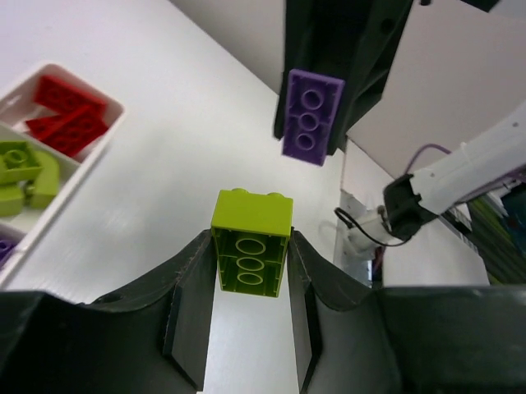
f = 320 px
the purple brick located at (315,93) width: 1.2 in
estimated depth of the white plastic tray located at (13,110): 12.6 in
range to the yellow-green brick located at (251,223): 5.0 in
